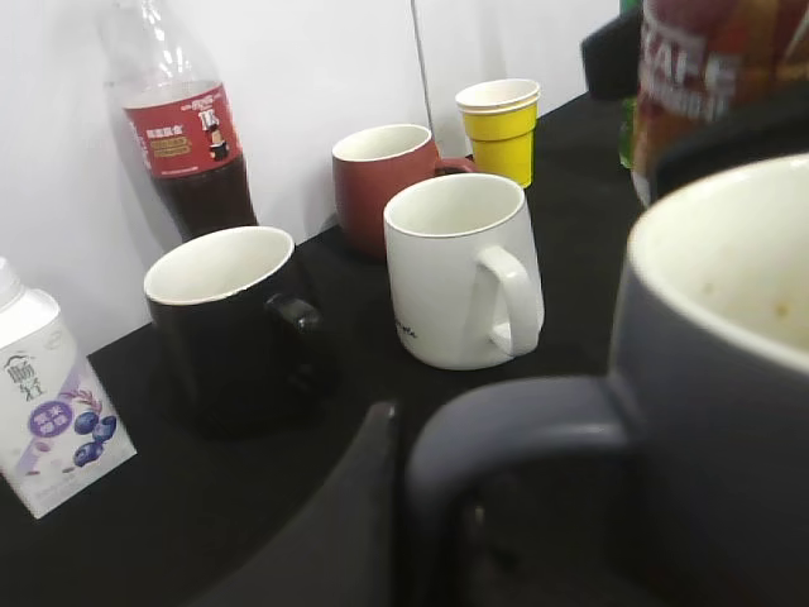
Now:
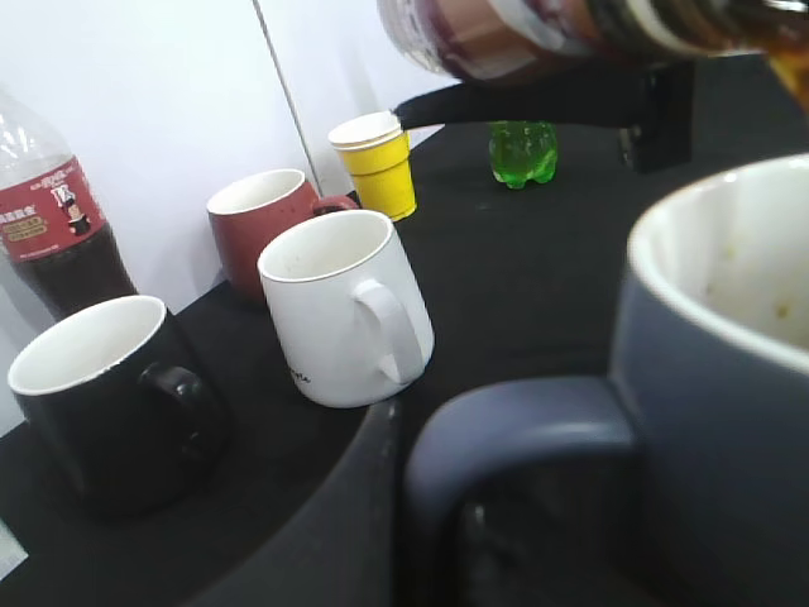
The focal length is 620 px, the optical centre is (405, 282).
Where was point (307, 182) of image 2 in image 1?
[432, 141]
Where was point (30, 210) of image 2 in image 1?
[178, 129]
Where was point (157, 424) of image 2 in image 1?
[273, 351]
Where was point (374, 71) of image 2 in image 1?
[509, 35]
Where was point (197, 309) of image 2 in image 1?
[309, 249]
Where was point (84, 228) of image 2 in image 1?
[222, 154]
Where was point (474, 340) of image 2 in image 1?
[587, 325]
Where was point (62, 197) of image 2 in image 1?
[207, 122]
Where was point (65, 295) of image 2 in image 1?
[193, 216]
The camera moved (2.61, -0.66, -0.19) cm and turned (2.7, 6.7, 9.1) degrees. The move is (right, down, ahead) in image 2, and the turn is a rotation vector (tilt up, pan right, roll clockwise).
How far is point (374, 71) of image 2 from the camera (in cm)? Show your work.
Same point in image 1: (509, 35)
Lens distortion: small
Without the rotation = (509, 35) rotated by (-2.7, -6.7, -9.1) degrees = (398, 63)
Shift in x = 398 − 374 = 24 px
Pixels from centre = 398 − 405 = -7 px
Depth = (focal length × move right − pixels from centre × move ahead) / shift = (620 × 2.61 − (-7) × (-0.19)) / 24 = (1618.2 − 1.33) / 24 = 1616.87 / 24 = 67.4 cm
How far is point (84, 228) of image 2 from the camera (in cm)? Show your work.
Same point in image 1: (222, 154)
Lens distortion: small
Without the rotation = (222, 154) rotated by (-2.7, -6.7, -9.1) degrees = (125, 217)
Shift in x = 125 − 84 = 41 px
Pixels from centre = 125 − 405 = -280 px
Depth = (focal length × move right − pixels from centre × move ahead) / shift = (620 × 2.61 − (-280) × (-0.19)) / 41 = (1618.2 − 53.2) / 41 = 1565 / 41 = 38.2 cm
